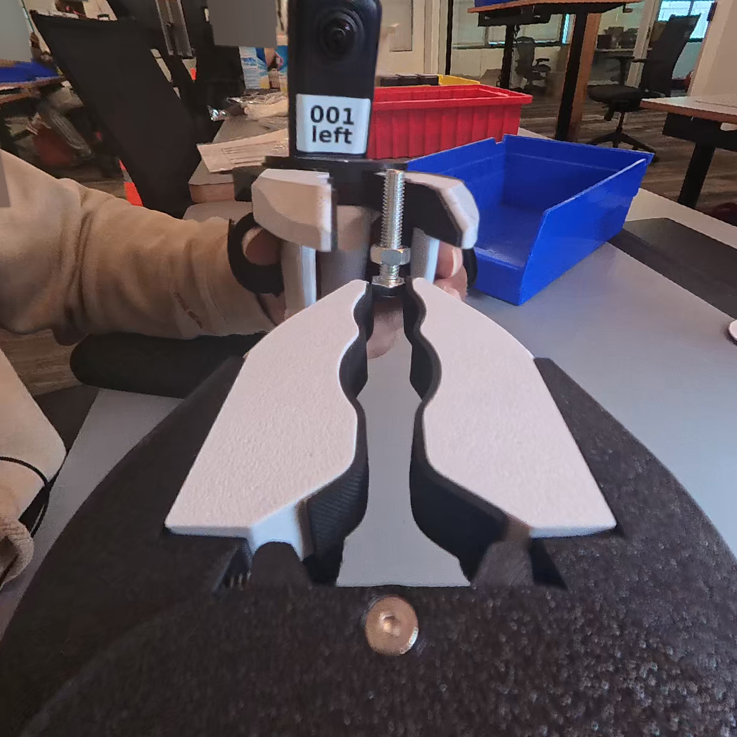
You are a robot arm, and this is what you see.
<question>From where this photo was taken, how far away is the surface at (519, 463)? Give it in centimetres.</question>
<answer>7.4 cm</answer>
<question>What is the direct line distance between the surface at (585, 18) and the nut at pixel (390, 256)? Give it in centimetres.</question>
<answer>368.3 cm</answer>
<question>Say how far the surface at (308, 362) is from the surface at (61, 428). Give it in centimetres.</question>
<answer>34.6 cm</answer>
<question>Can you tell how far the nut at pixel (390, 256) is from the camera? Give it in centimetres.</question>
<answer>12.3 cm</answer>
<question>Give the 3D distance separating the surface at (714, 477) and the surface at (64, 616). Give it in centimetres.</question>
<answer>32.7 cm</answer>
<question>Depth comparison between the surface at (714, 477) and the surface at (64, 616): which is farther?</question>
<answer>the surface at (714, 477)</answer>
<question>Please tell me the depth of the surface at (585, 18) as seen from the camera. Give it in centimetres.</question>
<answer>261.0 cm</answer>
